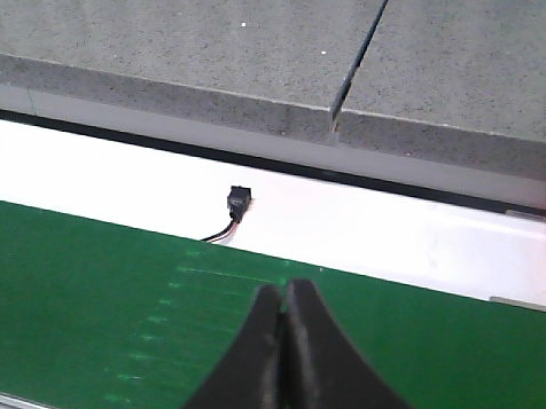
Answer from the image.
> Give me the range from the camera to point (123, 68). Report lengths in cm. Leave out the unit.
58.1
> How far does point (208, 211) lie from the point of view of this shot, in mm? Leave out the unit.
562
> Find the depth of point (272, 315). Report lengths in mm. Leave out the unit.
99
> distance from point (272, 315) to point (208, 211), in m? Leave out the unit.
0.467
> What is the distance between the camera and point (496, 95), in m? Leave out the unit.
0.537
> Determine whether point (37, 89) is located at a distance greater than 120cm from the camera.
no
